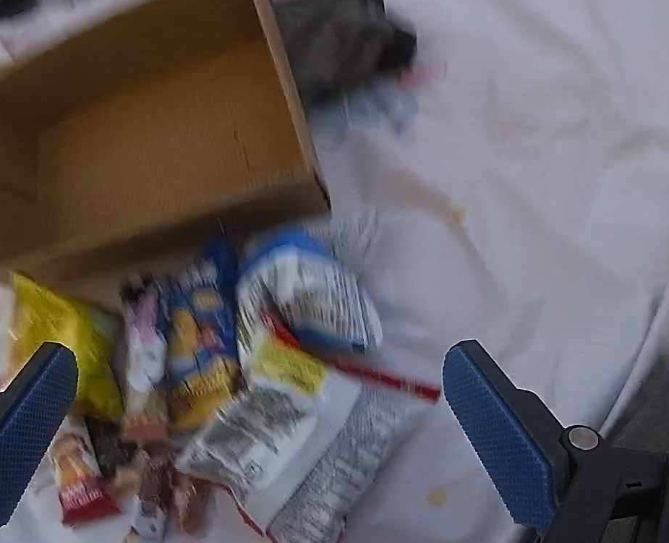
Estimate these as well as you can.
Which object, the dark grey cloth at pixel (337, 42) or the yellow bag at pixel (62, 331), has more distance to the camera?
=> dark grey cloth
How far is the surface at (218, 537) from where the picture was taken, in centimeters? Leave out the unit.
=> 20.9
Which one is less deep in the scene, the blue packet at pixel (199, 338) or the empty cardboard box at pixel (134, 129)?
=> blue packet
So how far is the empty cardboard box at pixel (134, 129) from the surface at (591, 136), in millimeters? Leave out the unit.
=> 388
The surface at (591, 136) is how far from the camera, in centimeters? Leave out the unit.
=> 28.6
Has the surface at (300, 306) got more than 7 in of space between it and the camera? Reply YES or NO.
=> YES.
